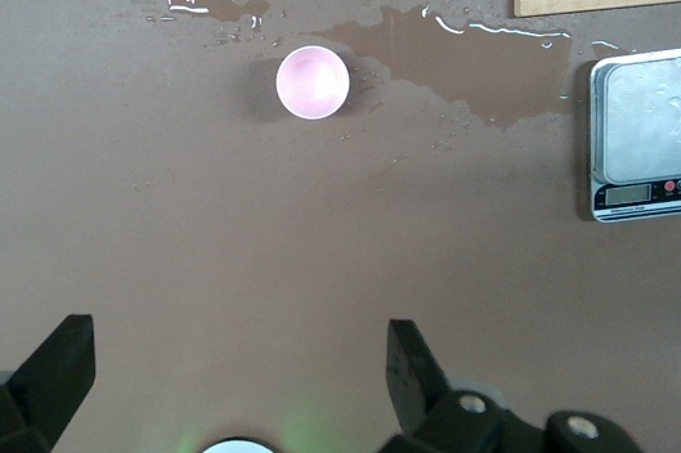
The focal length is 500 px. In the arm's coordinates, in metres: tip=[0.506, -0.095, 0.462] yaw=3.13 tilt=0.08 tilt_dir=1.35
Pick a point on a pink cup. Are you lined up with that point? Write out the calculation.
Pink cup: at (313, 76)
Spot straight below the gripper: (271, 147)
Offset right in the picture ≈ 0.049 m
Offset up in the picture ≈ 0.088 m
Picture right, in the arm's axes = (cos(yaw), sin(yaw)) = (cos(3.13), sin(3.13)) = (-1.000, 0.012)
Picture up, in the arm's axes = (-sin(yaw), cos(yaw)) = (-0.012, -1.000)
Move = offset right × picture right + offset up × picture up = 0.049 × (-1.000, 0.012) + 0.088 × (-0.012, -1.000) = (-0.050, -0.087) m
Goal = tip + move = (0.506, -0.095) + (-0.050, -0.087) = (0.456, -0.182) m
Length of the move = √((-0.050)² + (-0.087)²) = 0.100 m
Lined up (within 0.02 m)? 0.100 ≥ 0.02, so no
